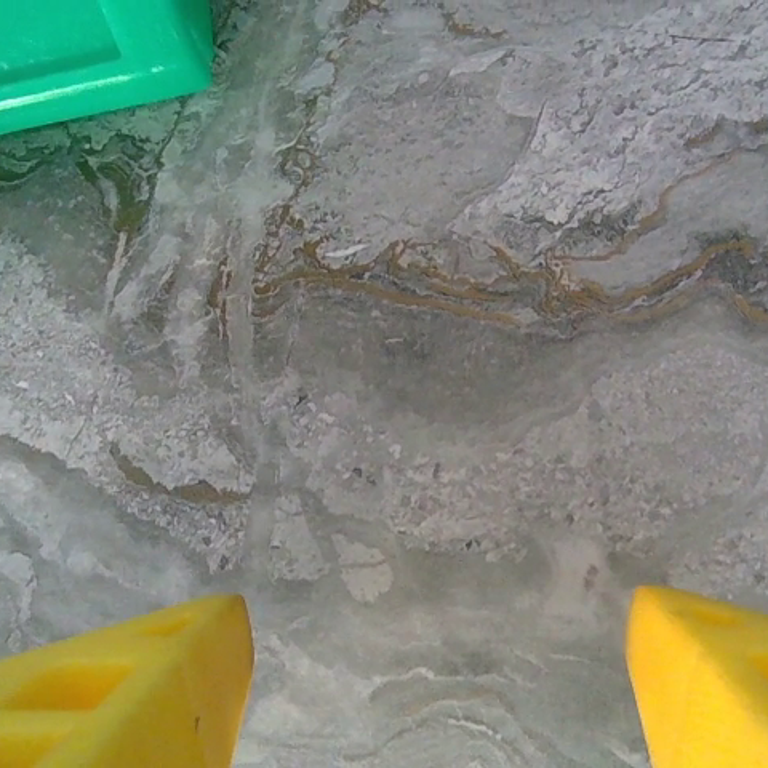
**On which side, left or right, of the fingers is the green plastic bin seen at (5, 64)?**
left

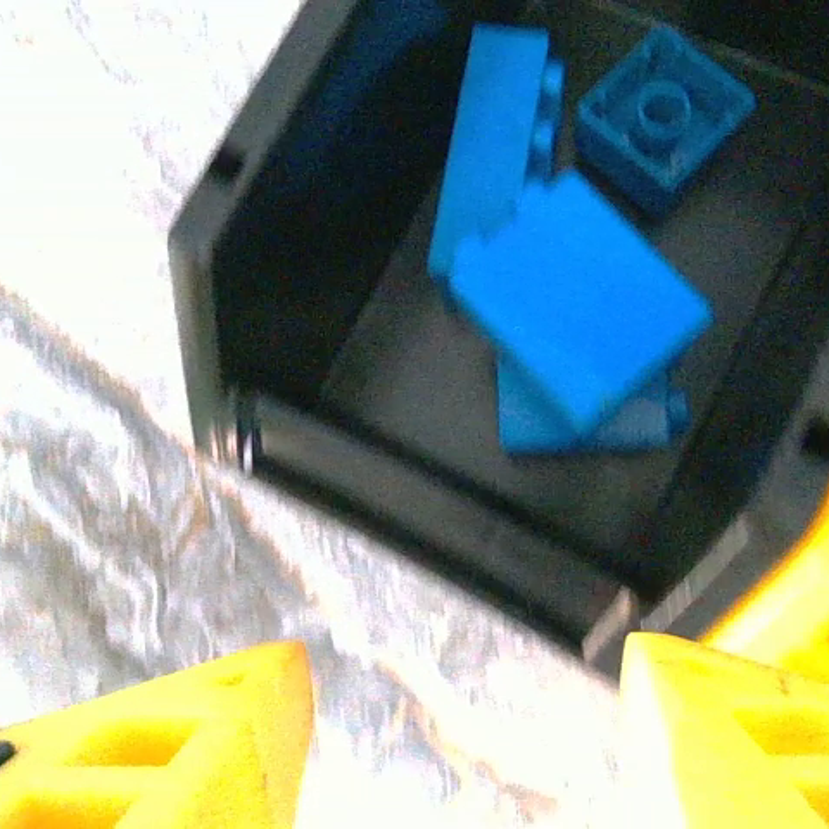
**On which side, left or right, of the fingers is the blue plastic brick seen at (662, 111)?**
right

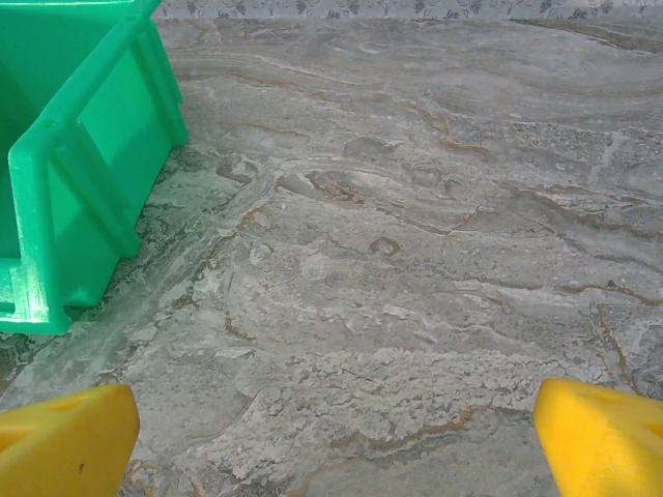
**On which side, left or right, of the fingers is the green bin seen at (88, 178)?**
left

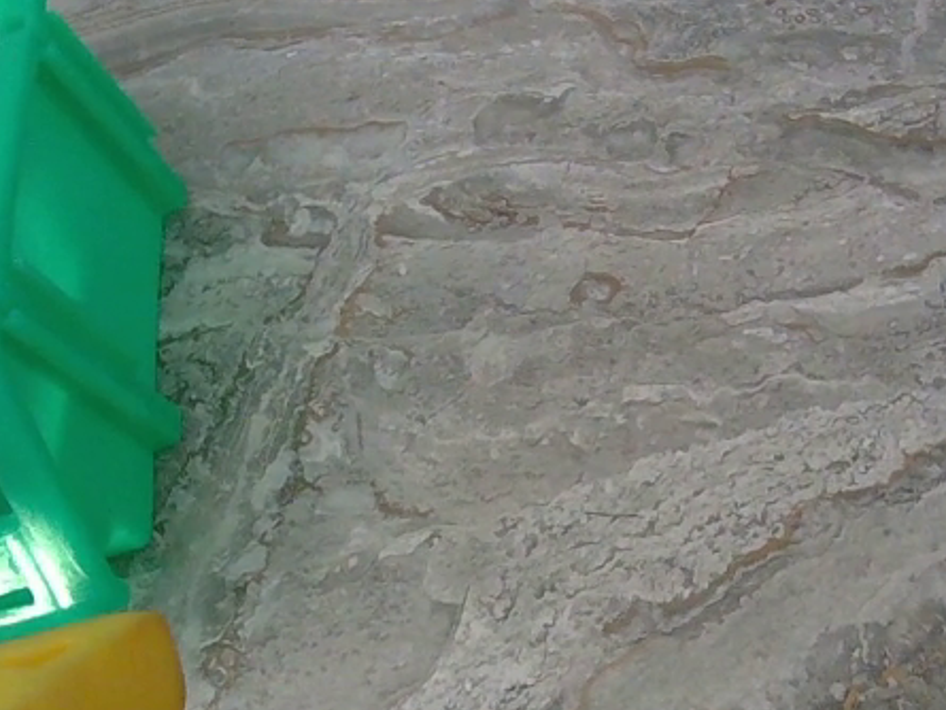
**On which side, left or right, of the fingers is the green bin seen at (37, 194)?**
left

